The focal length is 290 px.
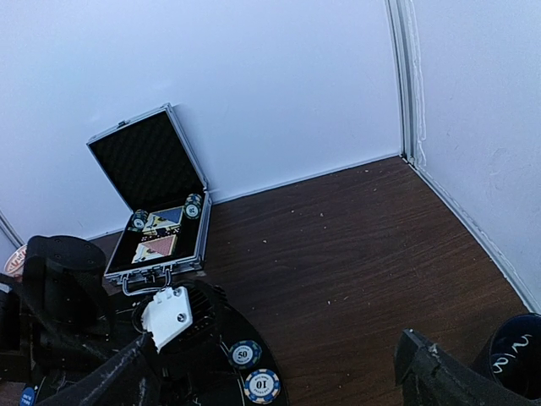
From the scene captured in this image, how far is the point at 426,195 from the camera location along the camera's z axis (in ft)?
1.567

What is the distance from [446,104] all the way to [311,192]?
0.321 meters

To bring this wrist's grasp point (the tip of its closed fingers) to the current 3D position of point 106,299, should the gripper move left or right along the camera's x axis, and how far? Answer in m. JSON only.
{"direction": "left", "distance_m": 0.141}

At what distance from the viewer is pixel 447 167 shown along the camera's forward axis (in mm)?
509

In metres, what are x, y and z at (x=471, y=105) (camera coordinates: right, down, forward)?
(0.320, -0.155, 0.373)

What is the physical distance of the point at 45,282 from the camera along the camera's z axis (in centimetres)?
16.0

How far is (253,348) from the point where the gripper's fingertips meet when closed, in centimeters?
26.3

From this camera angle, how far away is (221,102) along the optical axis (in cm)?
54.4

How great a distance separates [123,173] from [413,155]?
0.667 metres

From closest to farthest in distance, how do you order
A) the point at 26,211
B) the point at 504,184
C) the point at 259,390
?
the point at 259,390 < the point at 504,184 < the point at 26,211

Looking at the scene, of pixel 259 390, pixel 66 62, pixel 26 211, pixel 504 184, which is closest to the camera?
pixel 259 390

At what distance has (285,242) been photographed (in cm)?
48.1

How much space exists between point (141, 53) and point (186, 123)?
17.6 centimetres

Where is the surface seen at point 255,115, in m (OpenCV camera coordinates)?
(-0.038, -0.173, 0.566)

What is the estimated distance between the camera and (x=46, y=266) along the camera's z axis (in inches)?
6.25

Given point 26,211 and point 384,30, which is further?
point 26,211

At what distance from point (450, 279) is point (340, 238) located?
18.8 cm

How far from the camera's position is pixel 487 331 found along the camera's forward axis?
25.2 centimetres

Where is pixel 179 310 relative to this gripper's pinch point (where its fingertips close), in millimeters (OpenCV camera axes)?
(-78, 35, 120)

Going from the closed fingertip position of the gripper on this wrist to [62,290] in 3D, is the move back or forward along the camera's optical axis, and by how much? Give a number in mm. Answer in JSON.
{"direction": "forward", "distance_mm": 73}

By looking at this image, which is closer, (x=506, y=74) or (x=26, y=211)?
(x=506, y=74)

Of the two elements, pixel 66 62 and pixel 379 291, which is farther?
pixel 66 62

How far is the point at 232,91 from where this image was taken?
1.751 ft

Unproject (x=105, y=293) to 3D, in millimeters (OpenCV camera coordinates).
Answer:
(-139, 76, 198)

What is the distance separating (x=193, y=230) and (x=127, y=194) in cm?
20.8

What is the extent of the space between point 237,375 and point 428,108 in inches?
22.80

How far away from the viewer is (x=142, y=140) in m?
0.528
